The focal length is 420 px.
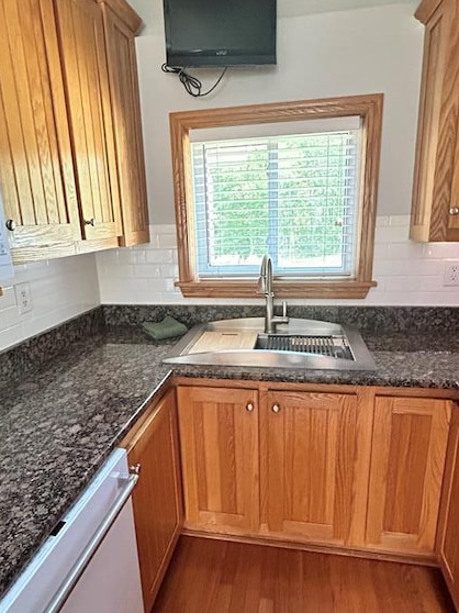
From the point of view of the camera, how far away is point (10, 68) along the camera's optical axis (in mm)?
1178

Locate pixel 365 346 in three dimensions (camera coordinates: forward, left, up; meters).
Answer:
(1.83, -0.58, -0.18)

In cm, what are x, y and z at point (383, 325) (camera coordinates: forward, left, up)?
(209, -75, -10)

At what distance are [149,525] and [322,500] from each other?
71cm

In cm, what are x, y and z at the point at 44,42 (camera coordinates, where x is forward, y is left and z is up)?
(133, 58, 82)

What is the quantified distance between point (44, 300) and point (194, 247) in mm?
790

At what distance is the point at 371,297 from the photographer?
209 cm

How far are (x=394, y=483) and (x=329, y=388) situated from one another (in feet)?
1.55

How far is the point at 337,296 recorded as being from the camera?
2099 millimetres

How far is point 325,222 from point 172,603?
179 centimetres

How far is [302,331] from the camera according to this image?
2.08 meters

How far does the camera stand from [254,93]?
199cm

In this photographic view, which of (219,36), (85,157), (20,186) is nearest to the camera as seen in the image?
(20,186)

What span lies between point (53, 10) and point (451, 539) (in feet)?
7.42

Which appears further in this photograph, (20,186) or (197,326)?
(197,326)

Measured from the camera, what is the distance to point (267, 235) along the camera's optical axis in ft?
7.13

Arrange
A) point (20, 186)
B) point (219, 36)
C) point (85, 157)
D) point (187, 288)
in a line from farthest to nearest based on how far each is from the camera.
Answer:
1. point (187, 288)
2. point (219, 36)
3. point (85, 157)
4. point (20, 186)

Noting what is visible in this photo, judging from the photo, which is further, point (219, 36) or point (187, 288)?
point (187, 288)

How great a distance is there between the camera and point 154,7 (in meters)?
1.96

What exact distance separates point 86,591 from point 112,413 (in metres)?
0.49

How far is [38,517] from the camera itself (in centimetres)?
85

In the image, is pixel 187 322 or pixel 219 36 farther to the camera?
pixel 187 322

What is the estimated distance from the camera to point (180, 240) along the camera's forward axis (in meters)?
2.17
